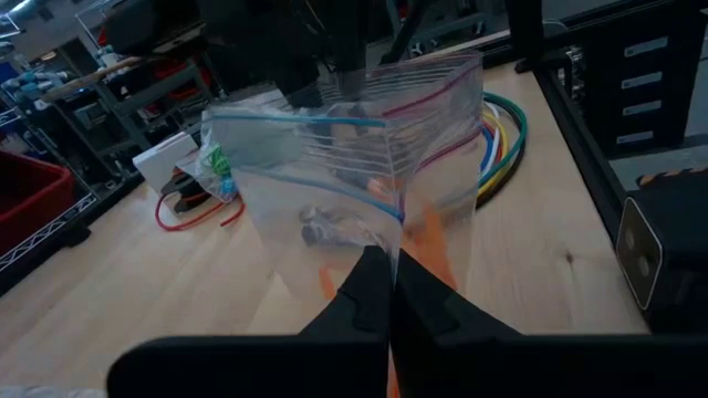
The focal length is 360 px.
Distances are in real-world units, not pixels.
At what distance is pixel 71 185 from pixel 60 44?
3.364m

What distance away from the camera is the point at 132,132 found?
3336mm

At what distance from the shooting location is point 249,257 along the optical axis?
351 millimetres

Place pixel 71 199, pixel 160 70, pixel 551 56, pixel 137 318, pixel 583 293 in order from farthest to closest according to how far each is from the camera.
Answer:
pixel 160 70, pixel 71 199, pixel 551 56, pixel 137 318, pixel 583 293

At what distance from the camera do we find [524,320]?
19.7 centimetres

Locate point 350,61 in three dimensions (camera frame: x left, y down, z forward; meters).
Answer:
(0.003, -0.068, 0.172)

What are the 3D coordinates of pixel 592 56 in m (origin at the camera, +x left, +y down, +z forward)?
(-0.326, -0.201, 0.490)

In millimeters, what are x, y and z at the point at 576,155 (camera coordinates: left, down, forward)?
(-185, -39, 298)

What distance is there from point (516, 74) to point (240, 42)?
428 millimetres

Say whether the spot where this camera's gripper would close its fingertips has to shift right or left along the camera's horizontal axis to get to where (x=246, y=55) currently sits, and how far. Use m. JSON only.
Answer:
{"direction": "left", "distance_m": 0.062}

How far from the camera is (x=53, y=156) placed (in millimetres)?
3068

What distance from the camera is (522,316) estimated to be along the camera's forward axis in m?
0.199

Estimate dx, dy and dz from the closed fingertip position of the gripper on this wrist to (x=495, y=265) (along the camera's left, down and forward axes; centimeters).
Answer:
(-8.1, 2.3, 12.6)

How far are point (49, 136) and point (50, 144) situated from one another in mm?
309

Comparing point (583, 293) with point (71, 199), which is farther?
point (71, 199)

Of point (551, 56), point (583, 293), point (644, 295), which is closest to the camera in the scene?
point (644, 295)

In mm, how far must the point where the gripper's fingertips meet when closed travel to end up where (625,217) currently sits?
147

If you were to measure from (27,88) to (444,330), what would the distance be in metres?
4.320

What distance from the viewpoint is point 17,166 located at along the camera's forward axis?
1192mm

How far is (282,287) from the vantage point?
0.963 ft

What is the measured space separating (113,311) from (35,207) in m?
1.087

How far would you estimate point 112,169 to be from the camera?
11.975 feet

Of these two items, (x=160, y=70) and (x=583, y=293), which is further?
(x=160, y=70)

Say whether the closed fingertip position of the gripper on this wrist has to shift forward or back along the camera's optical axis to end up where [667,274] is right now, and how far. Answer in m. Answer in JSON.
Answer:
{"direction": "forward", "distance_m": 0.039}

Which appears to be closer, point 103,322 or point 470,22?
point 103,322

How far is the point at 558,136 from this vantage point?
0.330 m
